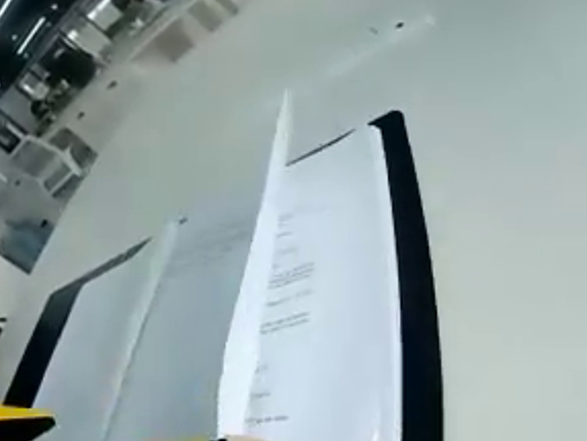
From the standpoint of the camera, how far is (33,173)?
3.041 metres

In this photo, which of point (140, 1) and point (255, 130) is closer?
point (255, 130)

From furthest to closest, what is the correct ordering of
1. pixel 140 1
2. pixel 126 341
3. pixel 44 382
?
pixel 140 1 → pixel 44 382 → pixel 126 341

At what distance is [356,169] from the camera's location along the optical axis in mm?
269

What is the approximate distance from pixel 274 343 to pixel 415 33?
0.945 ft

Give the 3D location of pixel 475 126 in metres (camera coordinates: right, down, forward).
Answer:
(0.107, -0.055, 0.233)

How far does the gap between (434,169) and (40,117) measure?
16.883ft

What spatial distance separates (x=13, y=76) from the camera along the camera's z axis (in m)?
4.143

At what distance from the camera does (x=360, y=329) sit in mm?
186

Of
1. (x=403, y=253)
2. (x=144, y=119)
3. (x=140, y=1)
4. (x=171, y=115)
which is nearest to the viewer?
(x=403, y=253)

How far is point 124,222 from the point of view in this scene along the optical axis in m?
0.501

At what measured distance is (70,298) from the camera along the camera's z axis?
45.7 centimetres

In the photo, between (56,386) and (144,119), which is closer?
(56,386)

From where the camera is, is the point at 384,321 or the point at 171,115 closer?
the point at 384,321

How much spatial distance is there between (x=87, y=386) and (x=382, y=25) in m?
0.427

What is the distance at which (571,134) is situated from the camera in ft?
0.606

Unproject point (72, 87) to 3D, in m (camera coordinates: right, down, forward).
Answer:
(-2.464, -1.600, 4.372)

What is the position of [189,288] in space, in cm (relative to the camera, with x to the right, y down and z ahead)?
(-7.1, 4.7, 29.0)

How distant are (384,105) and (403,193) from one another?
0.320ft

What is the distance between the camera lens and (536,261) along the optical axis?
0.161 metres

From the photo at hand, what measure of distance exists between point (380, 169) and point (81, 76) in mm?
5090

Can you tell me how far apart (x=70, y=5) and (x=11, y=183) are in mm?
2630

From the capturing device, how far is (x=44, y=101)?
427.8 cm
